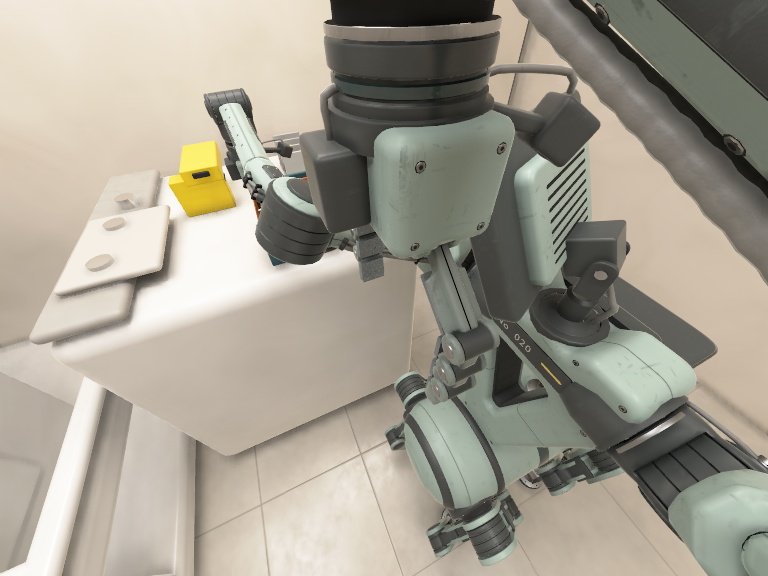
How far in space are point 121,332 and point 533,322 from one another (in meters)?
0.787

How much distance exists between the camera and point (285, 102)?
1257 mm

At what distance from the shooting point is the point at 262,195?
0.346 m

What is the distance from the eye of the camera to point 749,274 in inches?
41.90

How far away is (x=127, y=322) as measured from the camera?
0.593 metres

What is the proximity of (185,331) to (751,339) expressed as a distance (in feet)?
6.471

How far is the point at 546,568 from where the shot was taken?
91.7 centimetres

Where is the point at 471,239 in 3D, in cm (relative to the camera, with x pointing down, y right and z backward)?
(-4.8, 8.6, -27.6)

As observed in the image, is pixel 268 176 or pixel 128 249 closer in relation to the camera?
pixel 268 176

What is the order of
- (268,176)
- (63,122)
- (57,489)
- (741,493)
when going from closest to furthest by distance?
(741,493)
(268,176)
(57,489)
(63,122)

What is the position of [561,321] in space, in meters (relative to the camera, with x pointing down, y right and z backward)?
(0.046, 0.242, -0.383)

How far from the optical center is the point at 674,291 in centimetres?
129.7

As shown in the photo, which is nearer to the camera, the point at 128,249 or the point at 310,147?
the point at 310,147

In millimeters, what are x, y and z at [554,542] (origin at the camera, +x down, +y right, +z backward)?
(870, 583, -959)

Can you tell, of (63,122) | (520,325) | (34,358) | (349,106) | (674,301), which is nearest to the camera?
(349,106)

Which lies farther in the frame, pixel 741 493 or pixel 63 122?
pixel 63 122

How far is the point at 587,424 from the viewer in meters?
0.343

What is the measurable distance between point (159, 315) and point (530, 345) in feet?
2.388

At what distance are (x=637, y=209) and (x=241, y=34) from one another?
1854 millimetres

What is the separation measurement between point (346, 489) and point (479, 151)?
1.290 m

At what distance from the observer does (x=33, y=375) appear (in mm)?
1335

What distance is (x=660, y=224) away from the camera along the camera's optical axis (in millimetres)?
1265

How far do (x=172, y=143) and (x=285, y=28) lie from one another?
2.157 ft
